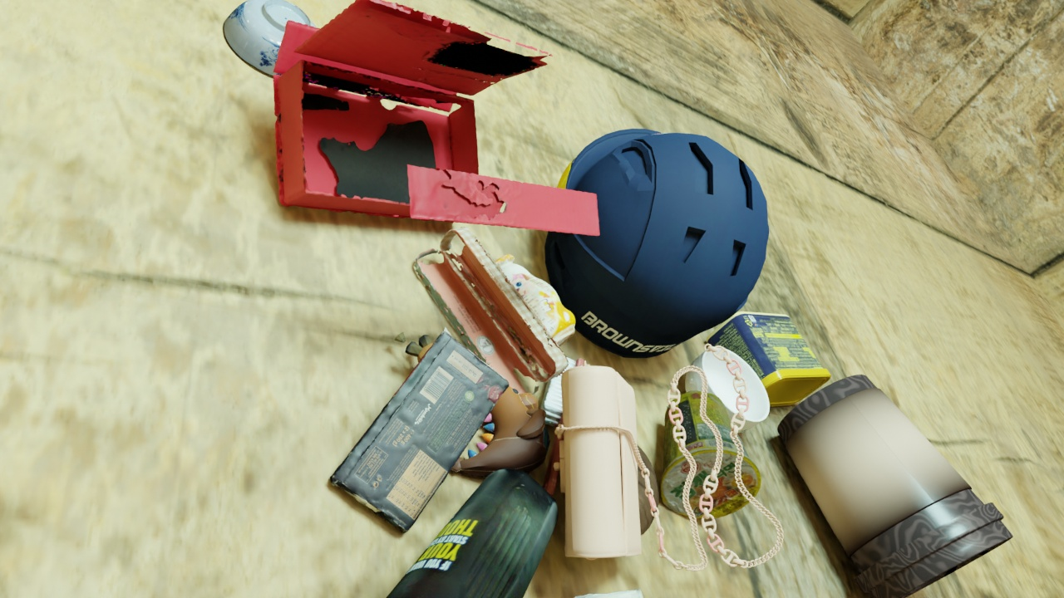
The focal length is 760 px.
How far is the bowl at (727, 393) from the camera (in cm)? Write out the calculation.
Opposite edges: (692, 362), (770, 409)
True size ≈ 10.8 cm
Size in pixels = √((770 − 692)² + (409 − 362)²) = 91 px
Depth = focal length × true size ÷ size in pixels = 760 × 10.8 ÷ 91 = 90.2 cm
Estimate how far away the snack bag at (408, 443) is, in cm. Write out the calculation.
Opposite edges: (480, 359), (367, 505)
True size ≈ 14.9 cm
Size in pixels = √((480 − 367)² + (505 − 359)²) = 185 px
Depth = focal length × true size ÷ size in pixels = 760 × 14.9 ÷ 185 = 61.2 cm
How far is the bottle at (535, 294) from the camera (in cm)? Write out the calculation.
Opposite edges: (507, 254), (570, 336)
True size ≈ 10.7 cm
Size in pixels = √((570 − 507)² + (336 − 254)²) = 103 px
Depth = focal length × true size ÷ size in pixels = 760 × 10.7 ÷ 103 = 79.0 cm
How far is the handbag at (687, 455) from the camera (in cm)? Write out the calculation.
Opposite edges: (674, 374), (772, 557)
True size ≈ 17.6 cm
Size in pixels = √((772 − 674)² + (557 − 374)²) = 208 px
Depth = focal length × true size ÷ size in pixels = 760 × 17.6 ÷ 208 = 64.3 cm
